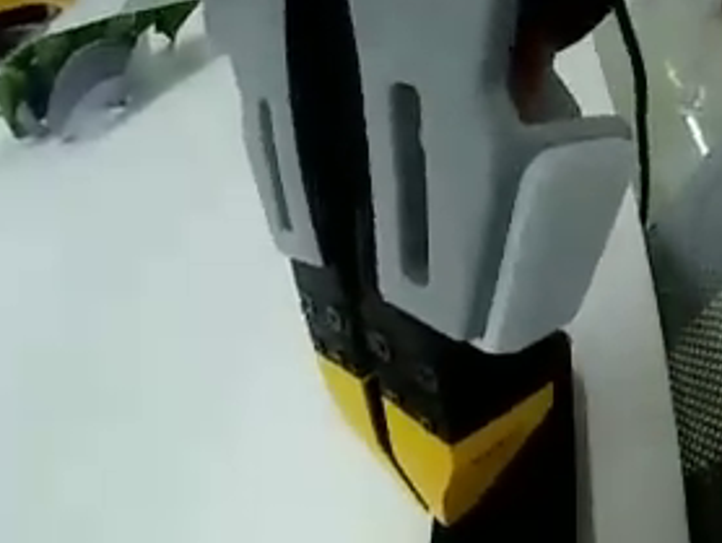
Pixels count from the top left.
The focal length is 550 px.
distance from the surface at 240,448 to the surface at 609,326 is roughly 14 centimeters
distance from the surface at 357,419 to the surface at 172,167 is roughly 30 centimeters
distance from the surface at 68,110 to the surface at 294,487 is roughly 49 centimeters
Seen from the camera, the surface at 68,110 lies at a depth of 48 centimeters.
The range from the camera to the surface at 172,167 is 37 centimeters.
The surface at 294,487 is at a depth of 16 centimeters.
The surface at 609,326 has a depth from the camera of 18 centimeters.
The camera is separated from the surface at 357,419 by 12 centimeters.
